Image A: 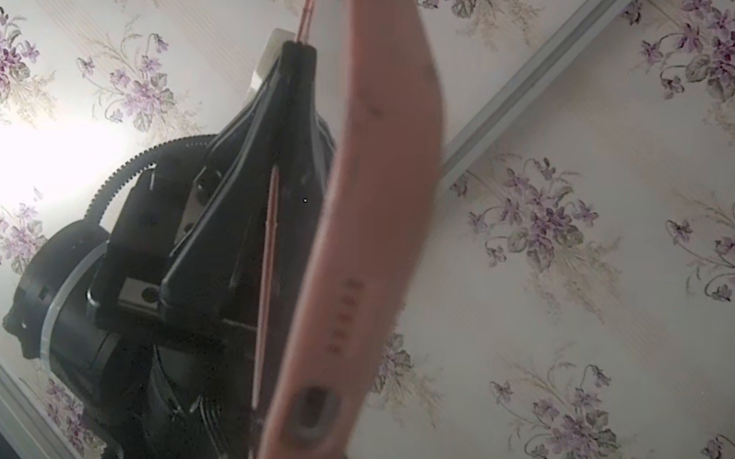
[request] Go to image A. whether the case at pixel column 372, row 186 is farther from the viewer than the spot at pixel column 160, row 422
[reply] No
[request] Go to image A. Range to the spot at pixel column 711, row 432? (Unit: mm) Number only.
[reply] 697
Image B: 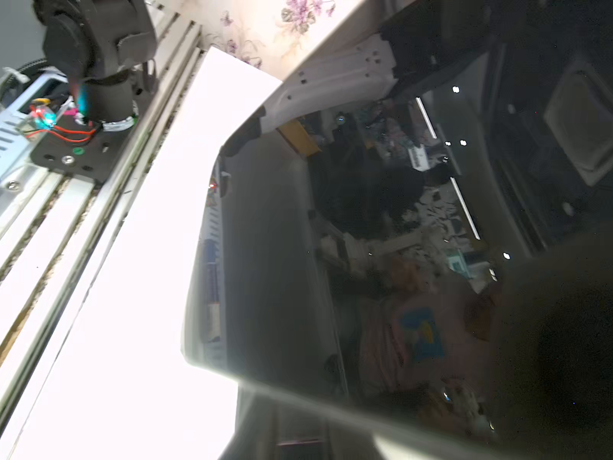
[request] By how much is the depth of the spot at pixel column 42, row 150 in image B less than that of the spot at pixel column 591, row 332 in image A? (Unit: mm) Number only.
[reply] 427
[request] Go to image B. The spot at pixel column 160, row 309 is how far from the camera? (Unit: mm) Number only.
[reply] 260
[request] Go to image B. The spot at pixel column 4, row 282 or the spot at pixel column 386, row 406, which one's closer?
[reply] spot at pixel column 386, row 406
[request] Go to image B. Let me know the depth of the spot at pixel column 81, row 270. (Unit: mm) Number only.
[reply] 244
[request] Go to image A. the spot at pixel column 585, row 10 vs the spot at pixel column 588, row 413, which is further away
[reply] spot at pixel column 588, row 413
